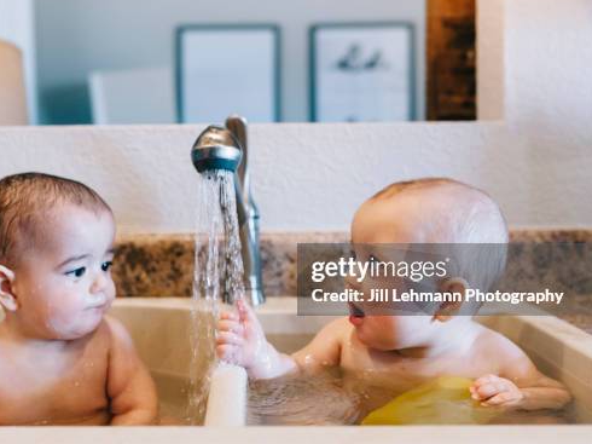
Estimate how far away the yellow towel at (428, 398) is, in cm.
62.8
